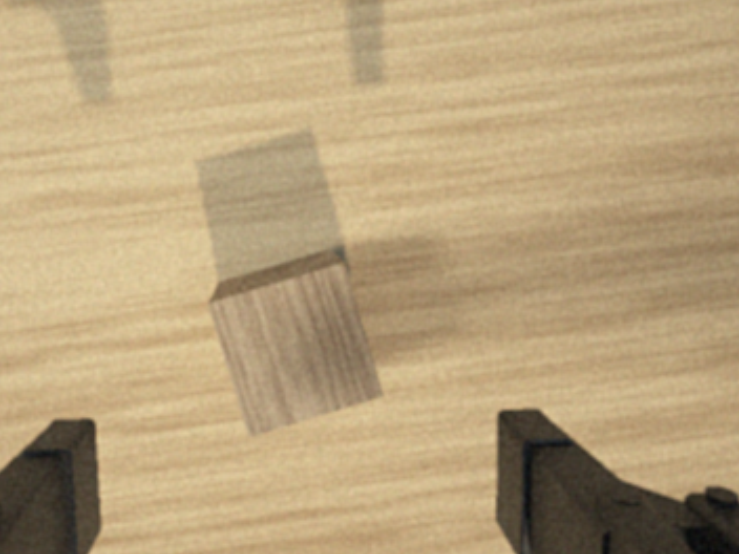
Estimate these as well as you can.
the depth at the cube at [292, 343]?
Close to 195 millimeters.
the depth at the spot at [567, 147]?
Close to 249 millimeters.
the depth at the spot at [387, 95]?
Close to 234 millimeters.
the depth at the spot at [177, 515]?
Close to 243 millimeters.
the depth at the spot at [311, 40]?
Close to 225 millimeters.
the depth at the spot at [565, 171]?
Close to 251 millimeters.
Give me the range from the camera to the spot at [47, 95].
I'd say 210 millimeters.
